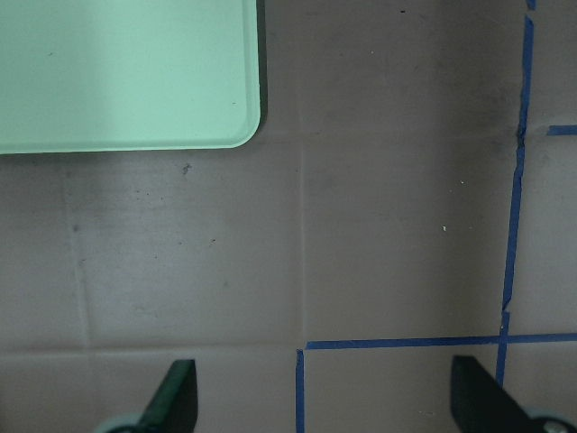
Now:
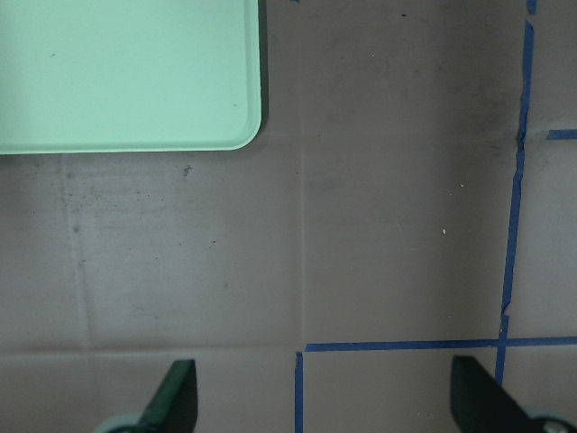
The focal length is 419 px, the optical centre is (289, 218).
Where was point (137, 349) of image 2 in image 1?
[137, 348]
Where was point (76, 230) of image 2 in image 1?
[75, 229]
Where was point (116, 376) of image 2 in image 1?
[117, 375]
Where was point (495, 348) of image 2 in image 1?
[496, 345]
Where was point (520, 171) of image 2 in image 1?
[520, 168]
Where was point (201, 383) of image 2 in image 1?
[202, 382]
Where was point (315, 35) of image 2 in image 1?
[313, 32]
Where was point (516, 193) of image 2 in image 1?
[516, 189]
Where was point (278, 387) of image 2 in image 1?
[278, 385]
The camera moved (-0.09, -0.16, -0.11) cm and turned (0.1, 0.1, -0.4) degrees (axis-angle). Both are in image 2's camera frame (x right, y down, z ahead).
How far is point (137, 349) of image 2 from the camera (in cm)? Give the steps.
In image 1: (137, 348)
Lens distortion: small
Corrected for the turn = (137, 348) rotated by (-0.1, -0.1, 0.4) degrees = (135, 348)
Disparity in x = 135 - 137 = -2 px, too small to triangulate
Depth: about 47.6 cm
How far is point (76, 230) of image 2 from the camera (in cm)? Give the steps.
In image 1: (75, 229)
Lens distortion: small
Corrected for the turn = (75, 229) rotated by (-0.1, -0.1, 0.4) degrees = (74, 228)
Disparity in x = 74 - 76 = -2 px, too small to triangulate
Depth: about 44.8 cm
